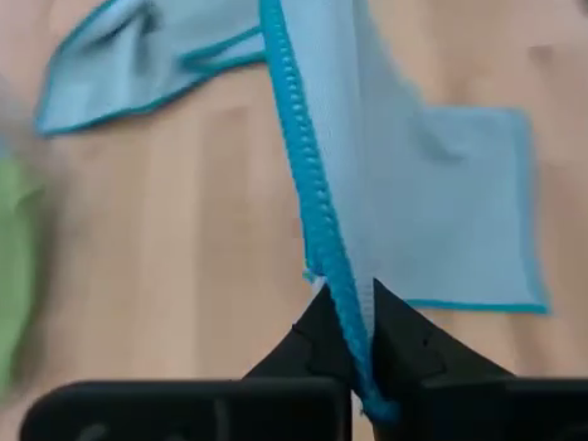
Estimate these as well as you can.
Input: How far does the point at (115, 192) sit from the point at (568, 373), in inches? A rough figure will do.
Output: 15in
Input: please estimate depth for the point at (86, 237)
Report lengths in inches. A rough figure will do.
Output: 14in
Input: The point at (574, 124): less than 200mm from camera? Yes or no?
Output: no
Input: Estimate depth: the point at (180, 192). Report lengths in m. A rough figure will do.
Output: 0.37m
